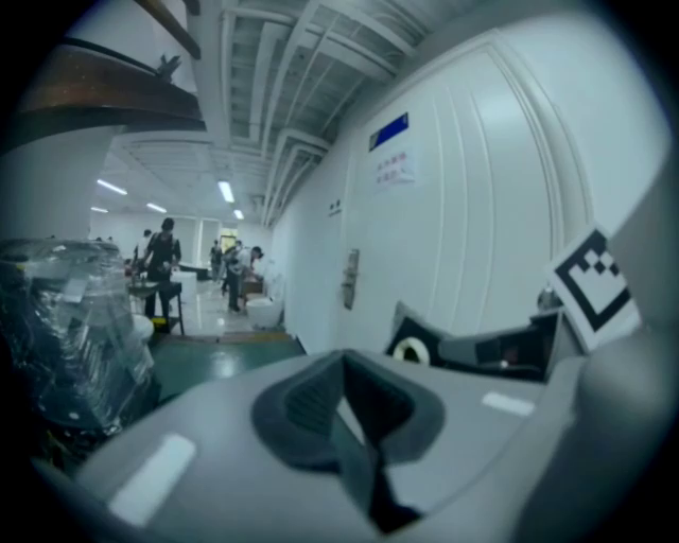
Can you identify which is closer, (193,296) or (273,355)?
(273,355)

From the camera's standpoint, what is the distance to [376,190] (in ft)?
2.477

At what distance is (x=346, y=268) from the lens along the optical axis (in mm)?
929

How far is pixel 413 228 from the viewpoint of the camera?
22.34 inches

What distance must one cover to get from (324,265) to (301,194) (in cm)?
152.6

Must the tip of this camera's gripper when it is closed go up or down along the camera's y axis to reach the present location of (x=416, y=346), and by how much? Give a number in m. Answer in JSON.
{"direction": "down", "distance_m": 0.040}

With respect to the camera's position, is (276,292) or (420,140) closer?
(420,140)

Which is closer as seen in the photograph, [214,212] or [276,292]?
[276,292]

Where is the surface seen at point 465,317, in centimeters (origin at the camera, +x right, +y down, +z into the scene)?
(35.5, 12.4, 39.3)

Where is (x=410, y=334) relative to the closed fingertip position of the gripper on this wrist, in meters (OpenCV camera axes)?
(0.089, 0.033, 0.105)

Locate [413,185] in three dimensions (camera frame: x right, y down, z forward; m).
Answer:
(0.280, -0.358, 0.562)

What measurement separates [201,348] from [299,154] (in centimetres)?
247.5

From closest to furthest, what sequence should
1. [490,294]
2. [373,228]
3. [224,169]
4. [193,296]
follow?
[490,294]
[373,228]
[224,169]
[193,296]

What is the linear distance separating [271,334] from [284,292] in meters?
0.817

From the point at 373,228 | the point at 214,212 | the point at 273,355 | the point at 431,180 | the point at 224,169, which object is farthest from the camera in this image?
the point at 214,212

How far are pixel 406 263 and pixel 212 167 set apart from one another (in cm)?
343.5

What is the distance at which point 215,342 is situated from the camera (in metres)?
1.519

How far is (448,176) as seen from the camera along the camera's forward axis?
0.437 meters

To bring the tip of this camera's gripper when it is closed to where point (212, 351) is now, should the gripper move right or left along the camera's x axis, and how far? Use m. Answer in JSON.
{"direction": "left", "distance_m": 1.389}

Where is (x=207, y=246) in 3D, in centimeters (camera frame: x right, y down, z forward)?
(-487.3, -102.0, 475.1)

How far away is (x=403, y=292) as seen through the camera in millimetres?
596

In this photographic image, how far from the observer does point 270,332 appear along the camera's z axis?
2.339m

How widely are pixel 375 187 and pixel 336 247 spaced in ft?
1.587

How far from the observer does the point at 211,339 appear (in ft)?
5.053

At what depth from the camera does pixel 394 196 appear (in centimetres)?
65.2

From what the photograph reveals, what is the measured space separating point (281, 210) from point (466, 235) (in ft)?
13.694

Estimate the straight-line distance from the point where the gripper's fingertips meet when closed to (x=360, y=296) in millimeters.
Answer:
726
